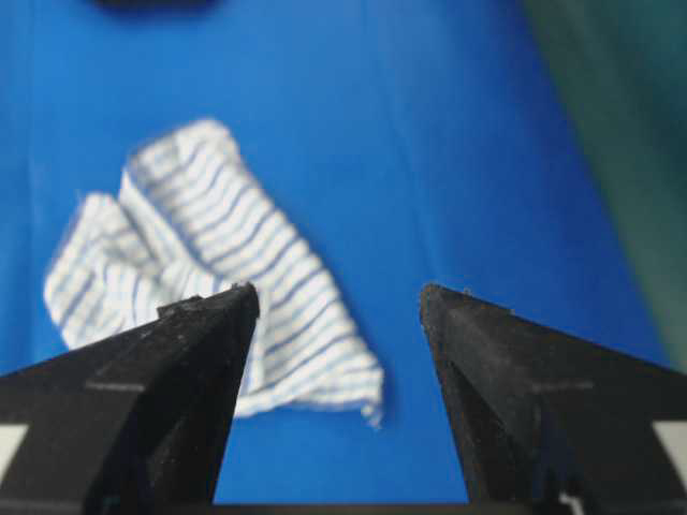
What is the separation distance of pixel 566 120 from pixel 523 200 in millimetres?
84

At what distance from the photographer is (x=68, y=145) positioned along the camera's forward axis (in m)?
0.459

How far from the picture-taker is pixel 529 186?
498mm

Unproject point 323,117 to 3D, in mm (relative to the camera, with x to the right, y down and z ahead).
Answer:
(-11, -107, 497)

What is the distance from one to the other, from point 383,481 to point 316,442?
0.044 meters

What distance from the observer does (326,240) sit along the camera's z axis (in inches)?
17.86

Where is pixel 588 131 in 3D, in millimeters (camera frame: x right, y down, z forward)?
(188, -102, 524)

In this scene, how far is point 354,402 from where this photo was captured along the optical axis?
1.330 feet

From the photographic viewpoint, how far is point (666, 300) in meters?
0.477

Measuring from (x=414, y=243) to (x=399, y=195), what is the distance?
1.45 inches

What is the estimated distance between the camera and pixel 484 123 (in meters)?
0.515

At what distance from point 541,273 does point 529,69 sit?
0.571 ft

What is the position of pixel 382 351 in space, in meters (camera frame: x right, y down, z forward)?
(0.027, 0.051, 0.426)

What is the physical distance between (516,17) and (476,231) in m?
0.202

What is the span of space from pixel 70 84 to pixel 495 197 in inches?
12.00

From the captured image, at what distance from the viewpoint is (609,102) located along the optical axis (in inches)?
20.70

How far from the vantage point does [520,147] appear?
51.1 centimetres

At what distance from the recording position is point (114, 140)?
0.464 metres
